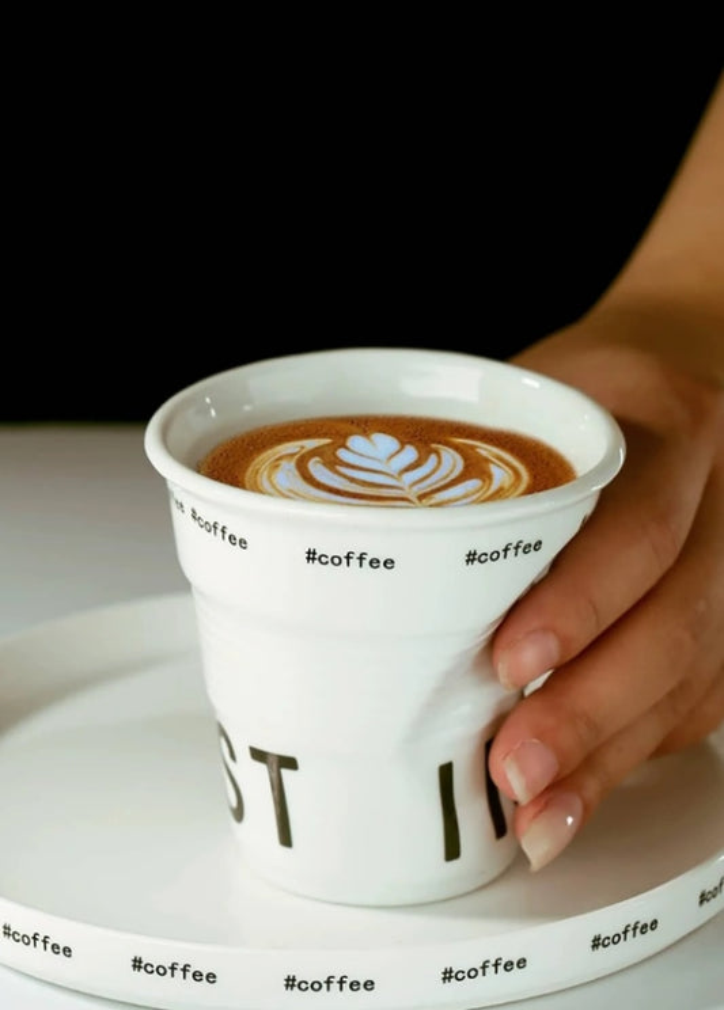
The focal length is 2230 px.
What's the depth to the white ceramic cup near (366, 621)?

379 millimetres

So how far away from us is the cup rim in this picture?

365 millimetres

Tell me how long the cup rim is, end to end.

81 millimetres

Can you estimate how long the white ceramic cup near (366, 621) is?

99 millimetres

